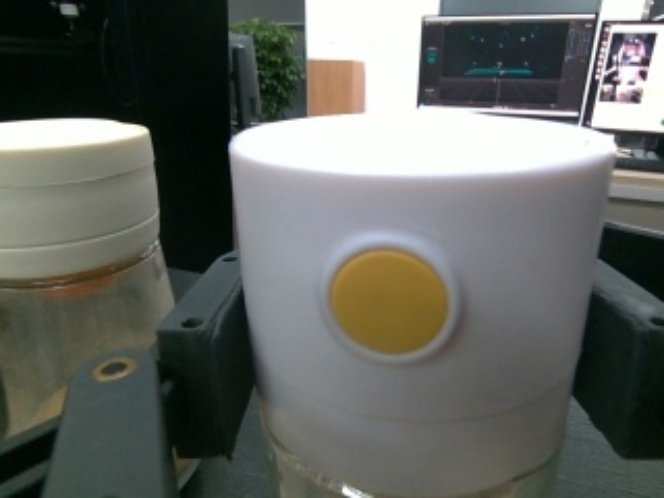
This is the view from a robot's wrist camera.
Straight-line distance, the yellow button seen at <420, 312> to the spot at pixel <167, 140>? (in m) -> approx. 1.49 m
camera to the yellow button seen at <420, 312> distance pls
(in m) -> approx. 0.06 m
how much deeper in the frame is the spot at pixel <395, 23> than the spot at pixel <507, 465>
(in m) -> approx. 3.51 m
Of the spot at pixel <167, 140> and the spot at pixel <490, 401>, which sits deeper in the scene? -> the spot at pixel <167, 140>
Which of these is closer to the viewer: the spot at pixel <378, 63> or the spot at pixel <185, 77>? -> the spot at pixel <185, 77>
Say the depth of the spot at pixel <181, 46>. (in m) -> approx. 1.34 m
